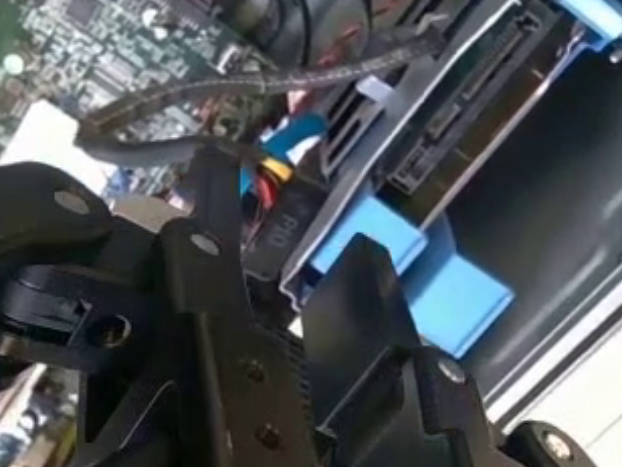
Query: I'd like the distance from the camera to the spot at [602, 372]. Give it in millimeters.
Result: Close to 413 millimeters.
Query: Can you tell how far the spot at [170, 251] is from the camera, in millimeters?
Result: 111 millimeters.
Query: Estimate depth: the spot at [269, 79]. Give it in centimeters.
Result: Roughly 22.3 centimeters.
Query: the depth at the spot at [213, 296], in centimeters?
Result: The camera is 10.5 centimeters from the spot at [213, 296].
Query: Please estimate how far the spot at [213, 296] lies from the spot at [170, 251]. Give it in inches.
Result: I get 0.4 inches.
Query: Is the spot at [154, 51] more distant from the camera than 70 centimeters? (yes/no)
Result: no
